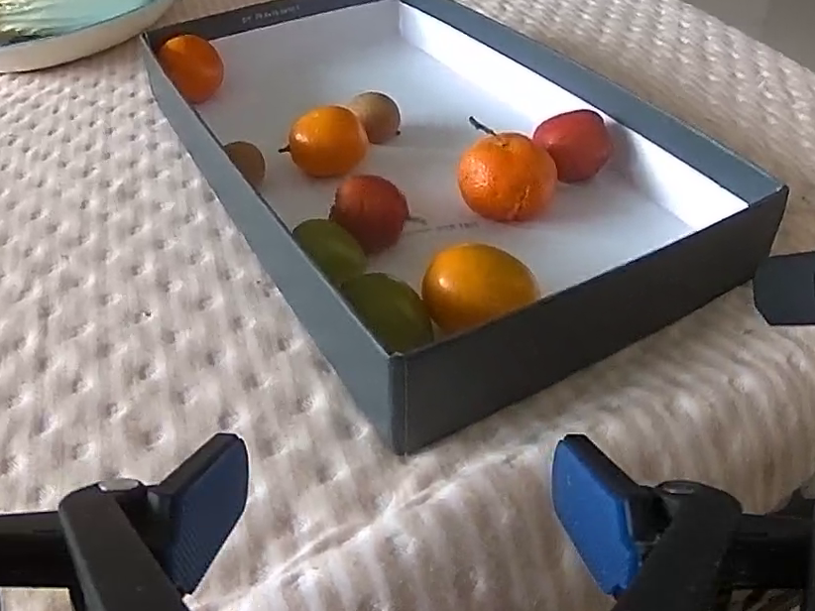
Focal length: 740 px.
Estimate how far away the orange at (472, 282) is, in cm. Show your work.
True size ≈ 3.4 cm
Endpoints: (423, 301), (522, 263)
Apparent size = √((522 - 423)² + (301 - 263)²) = 106 px
Depth = focal length × true size / apparent size = 740 × 3.4 / 106 = 23.7 cm
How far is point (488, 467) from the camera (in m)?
0.192
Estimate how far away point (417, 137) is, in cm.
36.0
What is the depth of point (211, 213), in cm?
31.6
